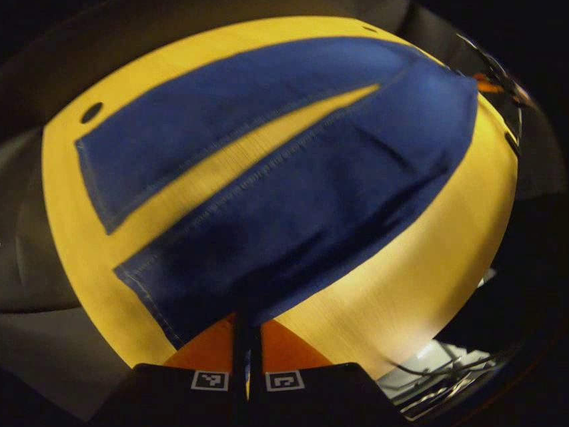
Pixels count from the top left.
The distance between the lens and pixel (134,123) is 16.9 centimeters.
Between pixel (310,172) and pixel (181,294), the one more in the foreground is pixel (181,294).
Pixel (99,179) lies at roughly 15.4 centimeters from the camera.
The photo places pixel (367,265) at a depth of 18.3 centimeters.
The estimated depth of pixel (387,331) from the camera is 16.7 centimeters.
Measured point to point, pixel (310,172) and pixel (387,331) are 19.5 centimeters apart.
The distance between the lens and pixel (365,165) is 18.2 centimeters.
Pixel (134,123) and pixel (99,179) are 8.0 centimeters apart.
